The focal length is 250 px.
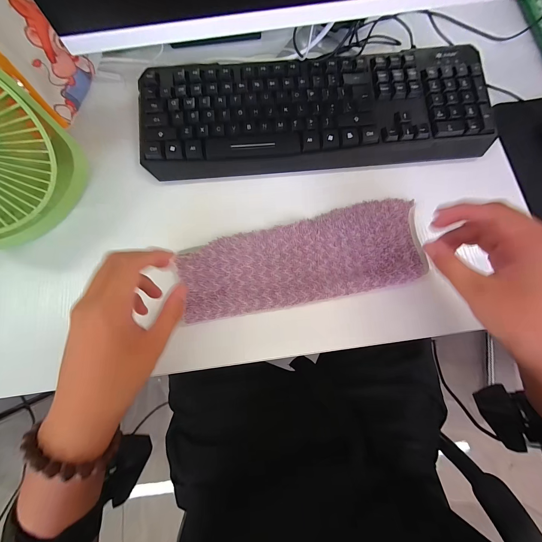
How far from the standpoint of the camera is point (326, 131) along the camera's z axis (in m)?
0.305

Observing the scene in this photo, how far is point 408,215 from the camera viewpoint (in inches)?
11.90

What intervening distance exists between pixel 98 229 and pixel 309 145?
27.6 centimetres

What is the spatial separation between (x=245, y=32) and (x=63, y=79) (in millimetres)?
253

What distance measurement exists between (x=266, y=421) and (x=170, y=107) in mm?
461

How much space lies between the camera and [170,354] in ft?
0.840

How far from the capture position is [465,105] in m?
0.310

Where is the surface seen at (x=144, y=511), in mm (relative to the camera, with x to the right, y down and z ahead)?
(-454, 865, 908)

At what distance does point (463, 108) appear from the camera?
31.0cm

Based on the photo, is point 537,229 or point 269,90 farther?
point 269,90

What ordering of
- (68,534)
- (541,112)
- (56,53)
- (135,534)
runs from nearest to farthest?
(68,534)
(56,53)
(541,112)
(135,534)

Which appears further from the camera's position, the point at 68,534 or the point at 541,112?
the point at 541,112

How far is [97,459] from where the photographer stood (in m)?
0.191

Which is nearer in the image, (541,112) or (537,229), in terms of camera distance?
(537,229)

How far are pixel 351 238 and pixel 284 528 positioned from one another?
381 millimetres

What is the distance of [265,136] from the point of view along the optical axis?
306 millimetres

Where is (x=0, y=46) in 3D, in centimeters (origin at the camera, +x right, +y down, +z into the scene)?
(-26.6, -22.1, 24.8)

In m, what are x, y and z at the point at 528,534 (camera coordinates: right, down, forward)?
(0.319, 0.327, 0.313)

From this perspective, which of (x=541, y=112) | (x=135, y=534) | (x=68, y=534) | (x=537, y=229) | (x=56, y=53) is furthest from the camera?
(x=135, y=534)

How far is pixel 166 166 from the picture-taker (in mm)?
305

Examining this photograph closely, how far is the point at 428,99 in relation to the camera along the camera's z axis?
314 mm

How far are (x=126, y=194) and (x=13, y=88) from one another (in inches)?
4.74

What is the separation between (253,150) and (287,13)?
0.238 meters
